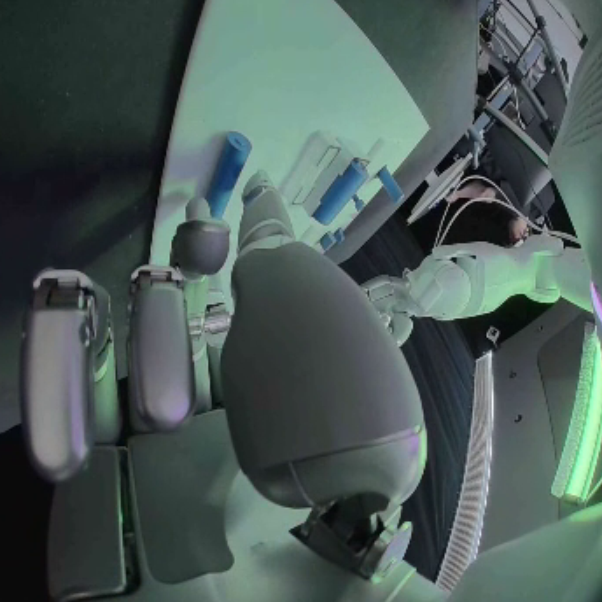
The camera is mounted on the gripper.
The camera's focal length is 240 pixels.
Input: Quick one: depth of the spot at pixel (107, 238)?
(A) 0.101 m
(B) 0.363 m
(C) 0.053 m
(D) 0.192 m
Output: A
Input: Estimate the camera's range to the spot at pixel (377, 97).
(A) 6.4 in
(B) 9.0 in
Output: A
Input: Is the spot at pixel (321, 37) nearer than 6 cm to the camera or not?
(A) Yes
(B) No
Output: B
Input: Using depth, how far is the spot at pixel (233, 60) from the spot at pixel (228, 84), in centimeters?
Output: 1.0 cm
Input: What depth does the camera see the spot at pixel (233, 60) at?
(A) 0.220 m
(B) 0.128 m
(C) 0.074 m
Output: C
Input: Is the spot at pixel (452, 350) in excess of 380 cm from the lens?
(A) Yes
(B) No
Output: B
